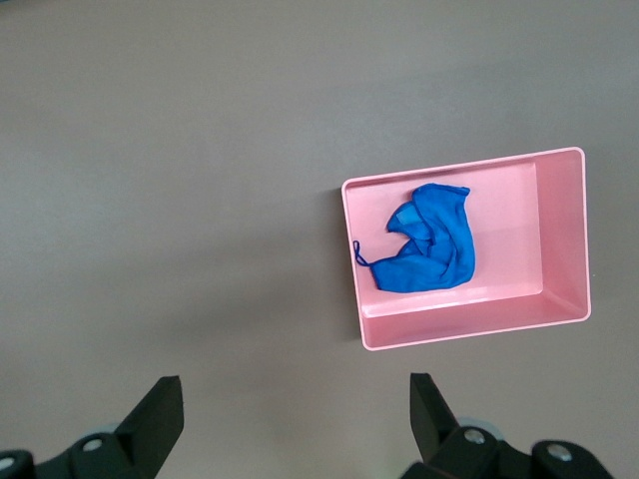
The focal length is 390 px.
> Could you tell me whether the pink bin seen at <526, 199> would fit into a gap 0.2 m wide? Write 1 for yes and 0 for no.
0
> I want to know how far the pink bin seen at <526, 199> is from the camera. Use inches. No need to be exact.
Roughly 24 in
